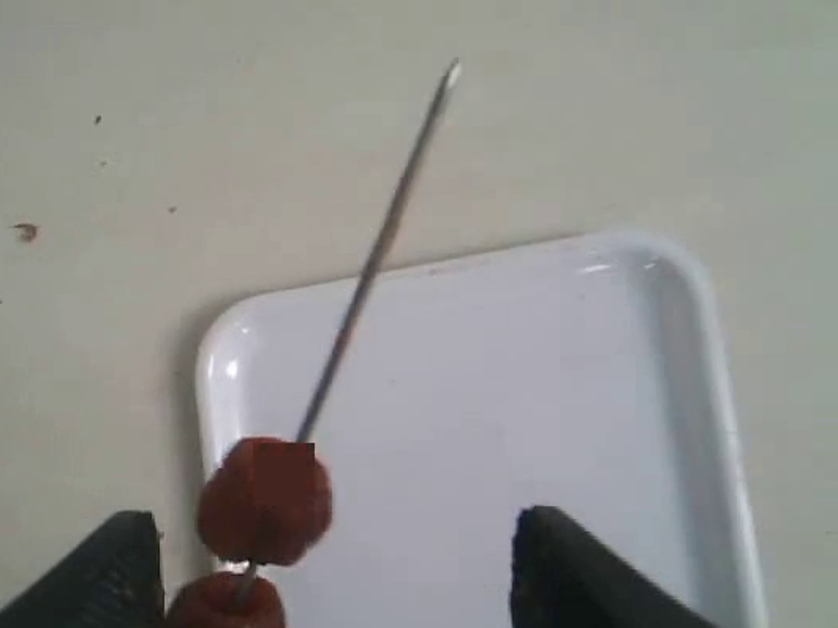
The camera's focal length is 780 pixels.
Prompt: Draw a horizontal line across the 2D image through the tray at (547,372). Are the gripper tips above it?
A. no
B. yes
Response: A

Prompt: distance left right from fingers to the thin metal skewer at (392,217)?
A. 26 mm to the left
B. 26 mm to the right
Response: B

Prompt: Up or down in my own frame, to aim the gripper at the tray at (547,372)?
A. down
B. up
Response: A

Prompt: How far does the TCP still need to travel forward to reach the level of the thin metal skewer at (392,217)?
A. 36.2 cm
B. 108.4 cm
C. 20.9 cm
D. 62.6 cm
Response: C

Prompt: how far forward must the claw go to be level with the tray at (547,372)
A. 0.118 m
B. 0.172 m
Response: B

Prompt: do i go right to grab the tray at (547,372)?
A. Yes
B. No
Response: A

